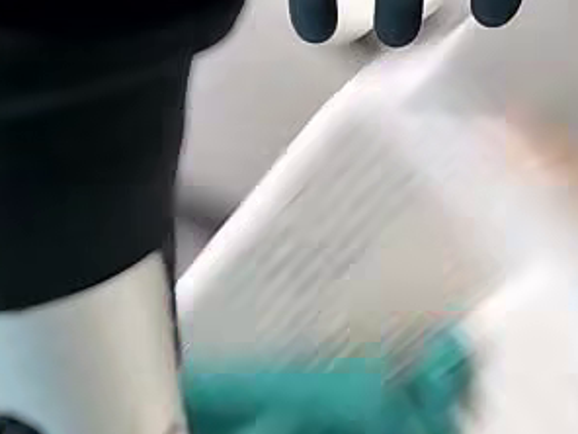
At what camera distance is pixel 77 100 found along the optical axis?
4.8 cm

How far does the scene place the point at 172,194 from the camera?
0.066 meters

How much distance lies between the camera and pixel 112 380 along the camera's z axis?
2.76 inches

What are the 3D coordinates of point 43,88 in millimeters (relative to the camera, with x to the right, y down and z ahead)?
(-18, -10, 46)

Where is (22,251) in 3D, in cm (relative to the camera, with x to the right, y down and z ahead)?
(-2.2, 0.3, 5.4)

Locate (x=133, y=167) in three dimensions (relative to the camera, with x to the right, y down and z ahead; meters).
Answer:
(-0.014, -0.005, 0.055)

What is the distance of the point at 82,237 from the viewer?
0.183 ft

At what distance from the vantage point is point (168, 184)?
0.063 meters

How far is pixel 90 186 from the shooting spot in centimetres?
5.3

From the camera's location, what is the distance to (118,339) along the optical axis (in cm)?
6.9

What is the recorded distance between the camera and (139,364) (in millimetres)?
73

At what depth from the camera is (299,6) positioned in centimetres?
17.2

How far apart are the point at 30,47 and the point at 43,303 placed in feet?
0.083
